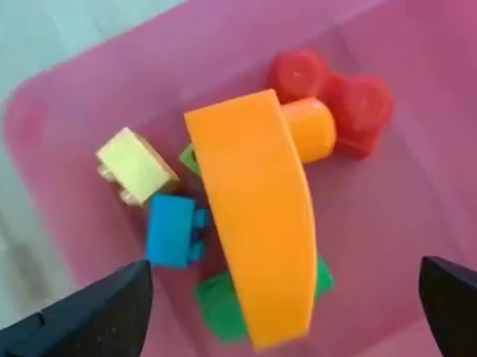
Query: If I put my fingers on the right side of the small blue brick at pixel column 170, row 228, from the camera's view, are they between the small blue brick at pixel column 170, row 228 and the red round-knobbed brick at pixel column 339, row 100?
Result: yes
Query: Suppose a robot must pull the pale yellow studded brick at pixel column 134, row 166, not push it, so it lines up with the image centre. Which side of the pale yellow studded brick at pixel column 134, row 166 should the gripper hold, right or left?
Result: right
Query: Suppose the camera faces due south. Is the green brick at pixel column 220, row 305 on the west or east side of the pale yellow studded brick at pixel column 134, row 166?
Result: west
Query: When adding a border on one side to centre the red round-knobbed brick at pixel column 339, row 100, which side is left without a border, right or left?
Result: left
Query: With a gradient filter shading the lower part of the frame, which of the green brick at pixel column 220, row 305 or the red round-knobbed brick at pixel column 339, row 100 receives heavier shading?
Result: the green brick
